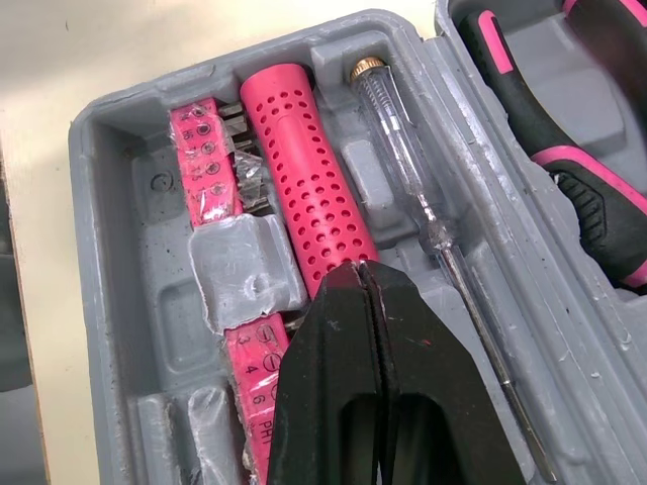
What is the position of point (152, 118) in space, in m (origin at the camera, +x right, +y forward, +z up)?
(-0.061, 0.139, 0.044)

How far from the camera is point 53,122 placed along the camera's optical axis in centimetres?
16.3

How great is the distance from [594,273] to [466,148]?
1.87 inches

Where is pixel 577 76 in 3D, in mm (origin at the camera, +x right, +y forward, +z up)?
(82, 128, 54)

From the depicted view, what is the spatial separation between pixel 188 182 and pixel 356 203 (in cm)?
5.3

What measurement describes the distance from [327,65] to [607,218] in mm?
96

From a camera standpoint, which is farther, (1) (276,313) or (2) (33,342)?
(2) (33,342)

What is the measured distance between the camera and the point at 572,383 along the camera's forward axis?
9.4 centimetres

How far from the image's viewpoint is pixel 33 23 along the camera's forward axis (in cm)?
18.2

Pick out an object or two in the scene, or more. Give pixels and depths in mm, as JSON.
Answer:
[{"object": "pink perforated handle", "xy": [303, 171], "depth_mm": 119}]

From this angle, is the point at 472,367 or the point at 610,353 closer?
the point at 472,367

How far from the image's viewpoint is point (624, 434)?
0.089 meters

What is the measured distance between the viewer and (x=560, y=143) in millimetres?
114

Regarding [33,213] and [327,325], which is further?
[33,213]

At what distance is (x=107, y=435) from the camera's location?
0.328 feet

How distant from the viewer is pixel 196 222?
11.9 centimetres

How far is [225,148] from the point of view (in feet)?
0.419

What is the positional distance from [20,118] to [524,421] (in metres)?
0.214
